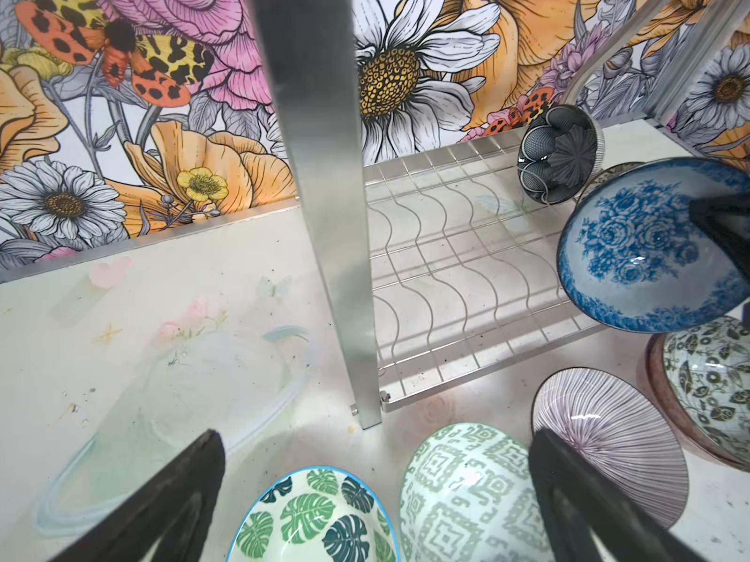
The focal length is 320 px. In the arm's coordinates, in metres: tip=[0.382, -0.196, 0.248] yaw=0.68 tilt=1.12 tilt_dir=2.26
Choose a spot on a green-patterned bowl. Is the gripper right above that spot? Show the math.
Green-patterned bowl: pixel (320, 518)
Where the gripper would land: (383, 500)
Offset right in the picture ≈ -0.054 m
Offset up in the picture ≈ -0.008 m
Picture right, in the arm's axes = (cos(yaw), sin(yaw)) = (cos(0.68), sin(0.68)) = (0.778, 0.629)
Picture up, in the arm's axes = (-sin(yaw), cos(yaw)) = (-0.629, 0.778)
Move = offset right · picture right + offset up · picture up = -0.054 · (0.778, 0.629) + (-0.008) · (-0.629, 0.778) = (-0.037, -0.040) m
New position = tip + move = (0.382, -0.196) + (-0.037, -0.040) = (0.345, -0.236) m
Length of the move = √((-0.037)² + (-0.040)²) = 0.054 m
Lined up (within 0.02 m)? 0.054 ≥ 0.02, so no
